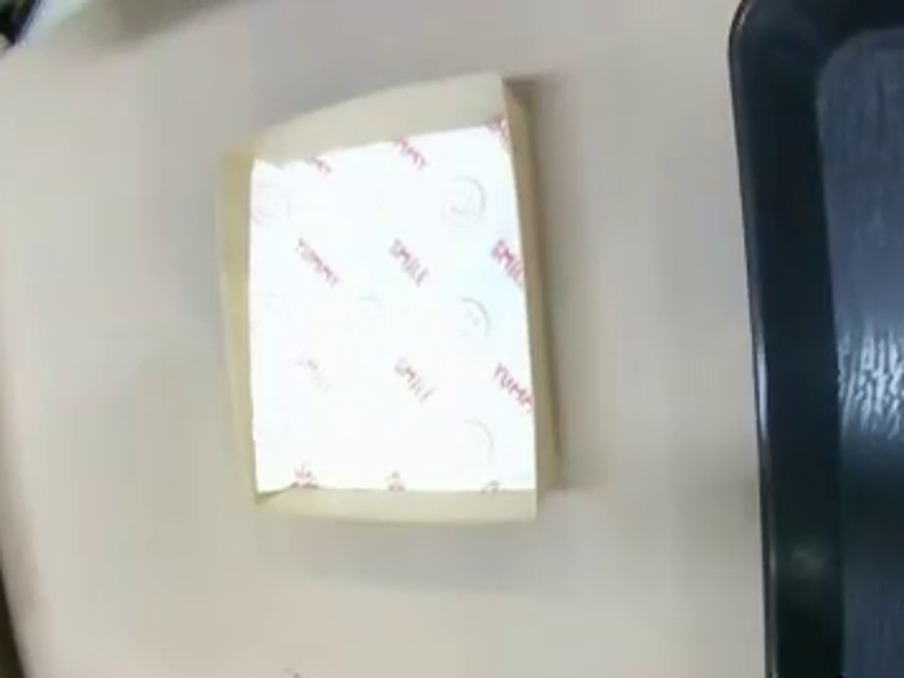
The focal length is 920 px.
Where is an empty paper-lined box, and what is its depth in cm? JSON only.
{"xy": [393, 322], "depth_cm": 32.5}
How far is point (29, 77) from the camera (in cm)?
42.2
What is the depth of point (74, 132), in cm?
40.7
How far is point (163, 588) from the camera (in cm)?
42.6
